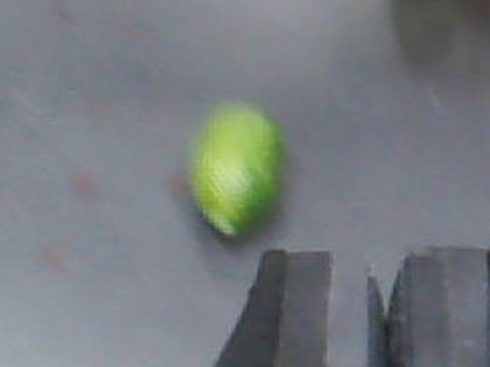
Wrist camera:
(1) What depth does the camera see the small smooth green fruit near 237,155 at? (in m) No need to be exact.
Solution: 0.56
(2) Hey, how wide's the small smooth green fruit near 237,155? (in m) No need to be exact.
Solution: 0.05
